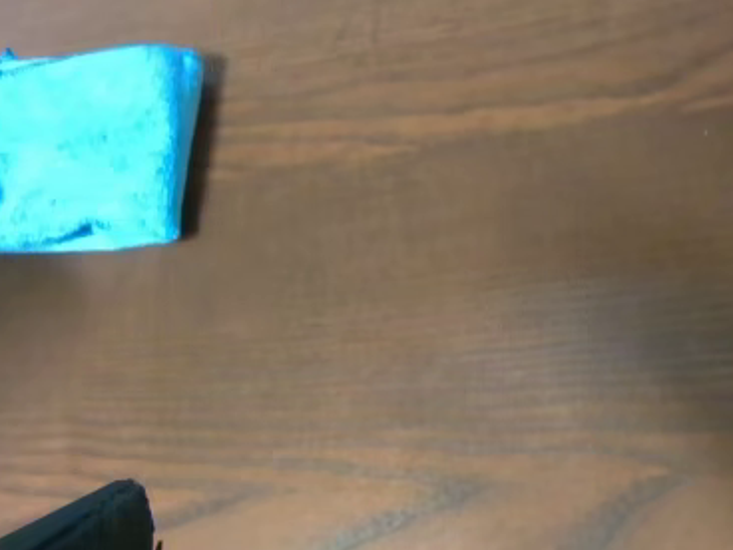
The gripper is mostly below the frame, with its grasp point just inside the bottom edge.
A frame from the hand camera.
- the cloth at <58, 180> offset from gripper (L/R): 229mm to the left
- the cloth at <58, 180> ahead of fingertips along the gripper's axis: 286mm
